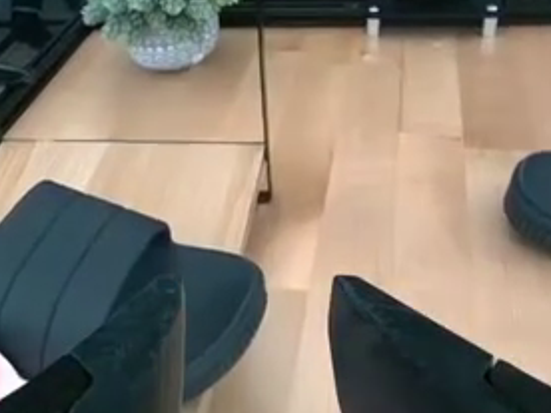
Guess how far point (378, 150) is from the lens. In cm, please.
It's 50.4 centimeters away.
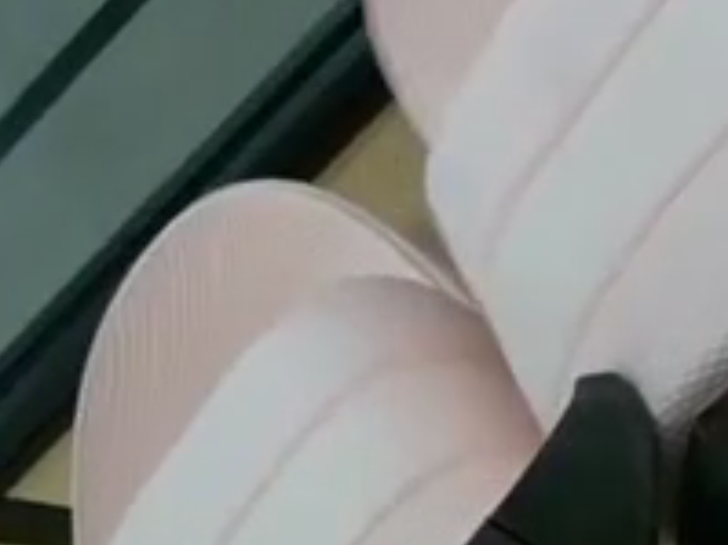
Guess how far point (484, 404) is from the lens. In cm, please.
It's 16.4 centimeters away.
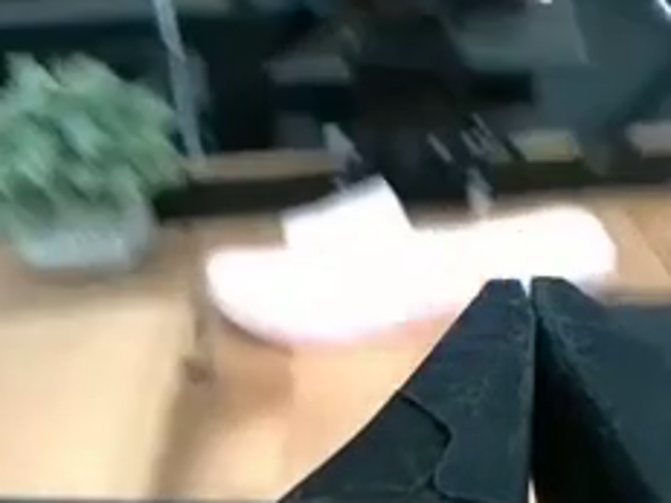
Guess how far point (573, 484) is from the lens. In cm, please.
It's 8.1 centimeters away.
